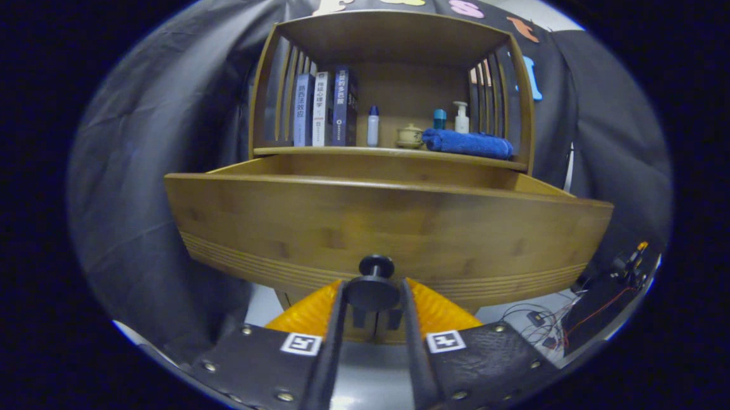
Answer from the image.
**depth from camera for the point at (x=319, y=73)
(in cm)**
Around 45.8 cm

**Please tell me the depth of the point at (x=527, y=224) as seen from the camera. (in cm)**
Around 12.1 cm

**whether the point at (x=486, y=110) is farther from the viewer than the point at (x=426, y=227)
Write 1 for yes and 0 for no.**
1

**Quick one: depth of the point at (x=356, y=51) (cm)?**
Around 48.3 cm

**What's the straight distance from the point at (x=426, y=227) over to the point at (x=261, y=338) (cm)?**
Around 12.1 cm

**depth from camera for the point at (x=518, y=235)
(in cm)**
Around 12.5 cm

**In this picture, how far from the camera is the point at (x=261, y=338) (cm)?**
Around 6.0 cm

